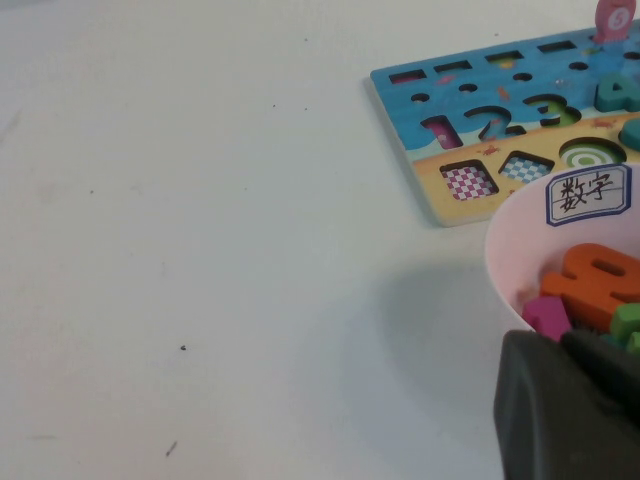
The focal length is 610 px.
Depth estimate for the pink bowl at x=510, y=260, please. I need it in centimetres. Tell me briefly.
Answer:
Its depth is about 25.7 cm.
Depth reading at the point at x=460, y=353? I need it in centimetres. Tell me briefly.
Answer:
Roughly 25.7 cm from the viewpoint.
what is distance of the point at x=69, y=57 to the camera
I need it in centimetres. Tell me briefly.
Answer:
Looks like 55.6 cm.
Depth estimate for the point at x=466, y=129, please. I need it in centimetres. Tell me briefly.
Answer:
Approximately 37.5 cm.
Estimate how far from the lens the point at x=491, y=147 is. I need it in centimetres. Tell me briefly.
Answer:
Around 35.8 cm.
